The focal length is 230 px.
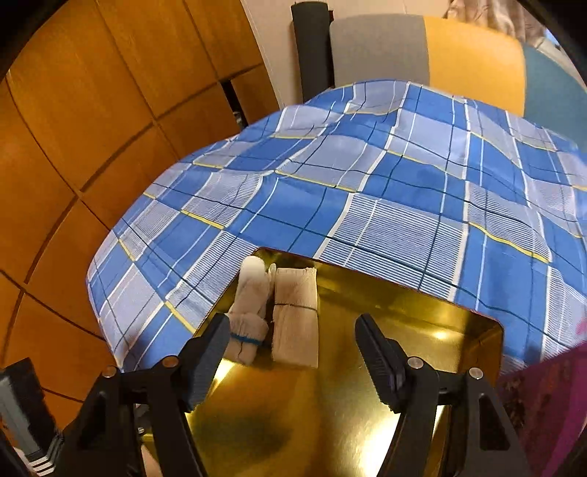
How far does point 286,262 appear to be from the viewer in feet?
0.816

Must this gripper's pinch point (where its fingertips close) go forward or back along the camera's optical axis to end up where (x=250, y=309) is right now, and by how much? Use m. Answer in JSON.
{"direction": "forward", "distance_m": 0.091}

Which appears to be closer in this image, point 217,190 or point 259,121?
point 217,190

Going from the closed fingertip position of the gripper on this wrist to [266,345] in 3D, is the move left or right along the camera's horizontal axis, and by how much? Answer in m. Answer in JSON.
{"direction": "left", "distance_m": 0.028}

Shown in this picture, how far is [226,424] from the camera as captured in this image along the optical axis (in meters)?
0.190

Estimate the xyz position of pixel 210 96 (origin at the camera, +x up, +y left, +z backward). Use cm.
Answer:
(72.1, 36.4, -77.8)

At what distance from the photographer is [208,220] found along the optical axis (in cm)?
40.2

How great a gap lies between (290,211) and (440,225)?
22.5cm

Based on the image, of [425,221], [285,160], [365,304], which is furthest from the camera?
[285,160]

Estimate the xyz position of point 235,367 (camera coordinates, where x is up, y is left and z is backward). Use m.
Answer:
(-0.124, 0.063, -0.228)

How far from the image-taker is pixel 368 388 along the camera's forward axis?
0.183 meters

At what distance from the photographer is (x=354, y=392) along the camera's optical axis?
184 millimetres

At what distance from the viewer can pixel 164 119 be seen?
2.140ft

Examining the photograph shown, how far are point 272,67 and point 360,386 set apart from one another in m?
1.459

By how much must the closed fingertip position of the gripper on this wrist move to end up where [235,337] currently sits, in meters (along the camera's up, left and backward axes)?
(-0.042, 0.056, -0.078)

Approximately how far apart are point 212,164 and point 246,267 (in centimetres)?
42.7

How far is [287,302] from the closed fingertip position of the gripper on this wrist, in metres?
0.098

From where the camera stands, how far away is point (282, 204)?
35.9cm

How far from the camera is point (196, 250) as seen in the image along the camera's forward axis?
36.3 centimetres

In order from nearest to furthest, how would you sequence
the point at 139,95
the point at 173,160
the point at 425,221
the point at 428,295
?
the point at 428,295
the point at 425,221
the point at 139,95
the point at 173,160

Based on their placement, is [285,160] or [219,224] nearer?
[219,224]

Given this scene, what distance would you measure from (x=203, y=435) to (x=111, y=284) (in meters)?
0.397

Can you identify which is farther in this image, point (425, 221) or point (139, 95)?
point (139, 95)

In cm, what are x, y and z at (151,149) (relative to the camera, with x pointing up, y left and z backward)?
(40.8, 52.7, -66.1)

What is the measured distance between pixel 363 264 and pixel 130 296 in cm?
40.9

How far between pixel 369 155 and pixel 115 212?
2.650 feet

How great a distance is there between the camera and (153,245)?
1.353ft
